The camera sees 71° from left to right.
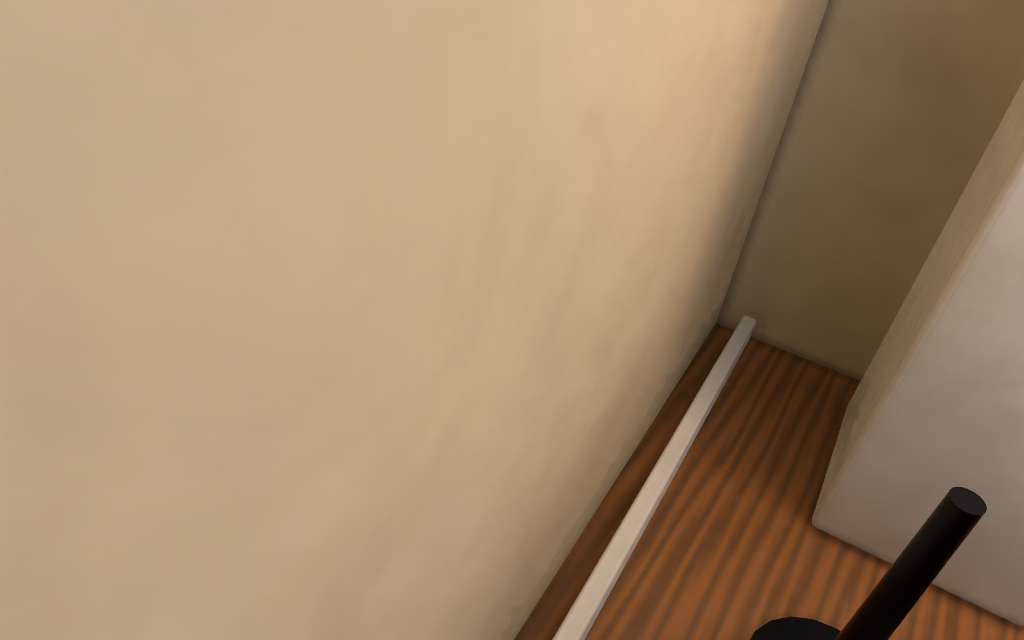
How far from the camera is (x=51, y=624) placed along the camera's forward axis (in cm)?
40.7

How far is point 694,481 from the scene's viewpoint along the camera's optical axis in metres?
2.108

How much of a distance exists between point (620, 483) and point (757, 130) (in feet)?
3.422

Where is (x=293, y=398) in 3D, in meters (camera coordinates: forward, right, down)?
(0.526, -0.161, 0.058)

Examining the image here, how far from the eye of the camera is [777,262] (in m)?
2.510

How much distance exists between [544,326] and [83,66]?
712 mm

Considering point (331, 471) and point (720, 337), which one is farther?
point (720, 337)

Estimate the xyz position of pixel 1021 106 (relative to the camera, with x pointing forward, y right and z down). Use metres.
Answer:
(1.594, 1.138, -0.477)

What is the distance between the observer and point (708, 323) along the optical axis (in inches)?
100.82

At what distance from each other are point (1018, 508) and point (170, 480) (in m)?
1.888

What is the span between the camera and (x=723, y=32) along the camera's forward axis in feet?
3.868

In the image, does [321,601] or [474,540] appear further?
[474,540]

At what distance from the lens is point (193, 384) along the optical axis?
0.430 metres

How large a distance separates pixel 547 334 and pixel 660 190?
1.292ft

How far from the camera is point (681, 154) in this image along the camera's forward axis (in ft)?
4.112

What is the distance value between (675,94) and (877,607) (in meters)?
1.060

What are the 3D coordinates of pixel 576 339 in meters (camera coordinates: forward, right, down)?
(1.130, 0.102, 0.031)

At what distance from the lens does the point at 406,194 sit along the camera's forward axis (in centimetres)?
55.0

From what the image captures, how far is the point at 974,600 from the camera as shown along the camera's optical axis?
185.1 cm

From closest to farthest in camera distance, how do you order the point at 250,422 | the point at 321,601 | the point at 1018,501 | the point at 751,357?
the point at 250,422, the point at 321,601, the point at 1018,501, the point at 751,357

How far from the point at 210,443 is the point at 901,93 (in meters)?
2.204

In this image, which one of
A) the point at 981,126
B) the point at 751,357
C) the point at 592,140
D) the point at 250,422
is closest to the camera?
the point at 250,422

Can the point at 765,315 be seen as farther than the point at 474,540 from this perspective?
Yes
